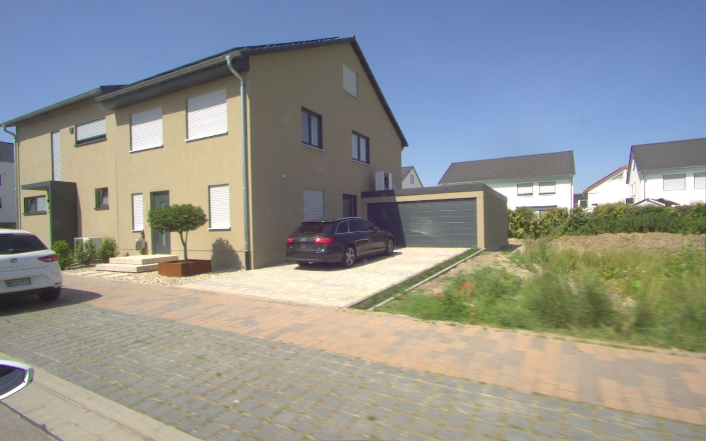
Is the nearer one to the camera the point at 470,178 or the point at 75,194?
the point at 75,194

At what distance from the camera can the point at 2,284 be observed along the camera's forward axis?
6224 millimetres

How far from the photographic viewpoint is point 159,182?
42.1ft

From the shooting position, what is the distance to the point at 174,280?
365 inches

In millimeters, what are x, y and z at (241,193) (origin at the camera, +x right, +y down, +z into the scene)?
(-3411, -975, 11010)

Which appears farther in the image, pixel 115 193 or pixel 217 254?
pixel 115 193

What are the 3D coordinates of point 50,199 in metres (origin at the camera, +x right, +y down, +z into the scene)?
(-13.79, -1.21, 16.45)

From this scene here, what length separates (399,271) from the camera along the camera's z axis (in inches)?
386

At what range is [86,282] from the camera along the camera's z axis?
9.31m

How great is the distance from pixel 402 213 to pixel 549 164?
32.8 meters

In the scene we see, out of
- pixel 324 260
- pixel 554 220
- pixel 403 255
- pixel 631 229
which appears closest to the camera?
pixel 324 260

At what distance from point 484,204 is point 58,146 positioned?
748 inches

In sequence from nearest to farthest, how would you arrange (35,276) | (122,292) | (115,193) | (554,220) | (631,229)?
(35,276) → (122,292) → (115,193) → (631,229) → (554,220)

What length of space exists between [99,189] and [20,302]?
29.5ft

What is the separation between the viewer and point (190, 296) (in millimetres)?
7388

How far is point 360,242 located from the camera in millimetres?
11110

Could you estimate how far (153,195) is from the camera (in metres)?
13.2

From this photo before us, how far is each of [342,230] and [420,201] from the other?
625 cm

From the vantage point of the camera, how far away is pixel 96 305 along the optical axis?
6831mm

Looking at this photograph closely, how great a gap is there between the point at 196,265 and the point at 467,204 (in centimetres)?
1053

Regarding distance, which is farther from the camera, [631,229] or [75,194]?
[631,229]

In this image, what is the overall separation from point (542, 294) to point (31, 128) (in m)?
22.6

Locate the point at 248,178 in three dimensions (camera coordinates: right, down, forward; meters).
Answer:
(-3.14, -1.41, 10.82)
